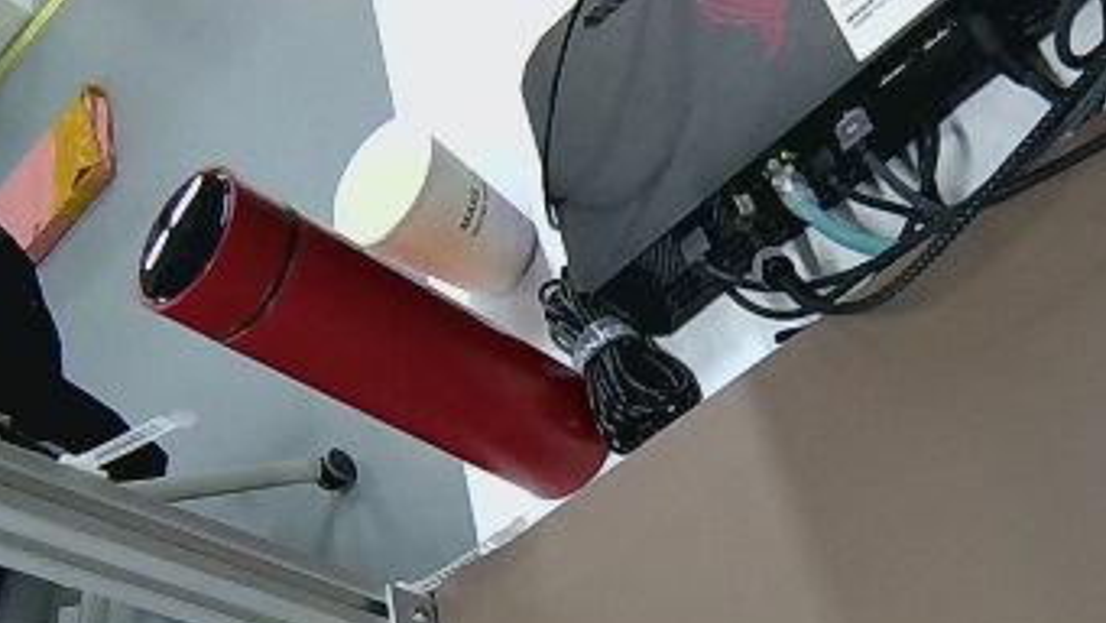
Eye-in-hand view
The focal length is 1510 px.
Question: From the viewpoint of someone facing the lens, which side is the red bottle @ <238, 267> on when compared to the white cup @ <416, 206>, right or left?
a. left
b. right
Answer: b. right

Question: Counting items across the picture from one side, which side, left or right, should you count from for the red bottle @ <238, 267> to be counted after the white cup?
a. left
b. right
Answer: b. right

